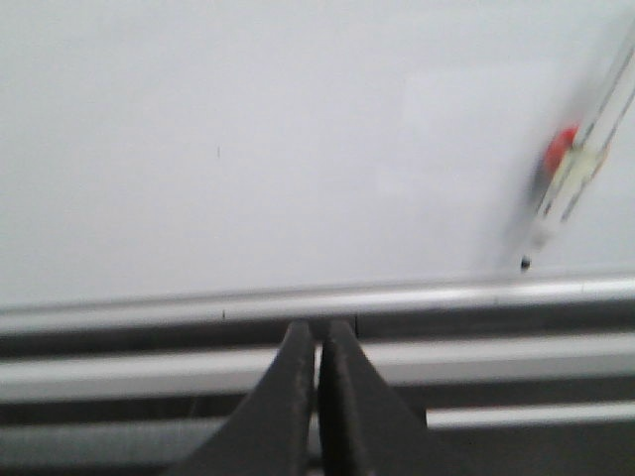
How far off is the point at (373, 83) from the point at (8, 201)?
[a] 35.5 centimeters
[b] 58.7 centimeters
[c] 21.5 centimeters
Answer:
[c] 21.5 centimeters
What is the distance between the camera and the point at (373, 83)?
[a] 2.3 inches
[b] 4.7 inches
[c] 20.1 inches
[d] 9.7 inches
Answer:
[d] 9.7 inches
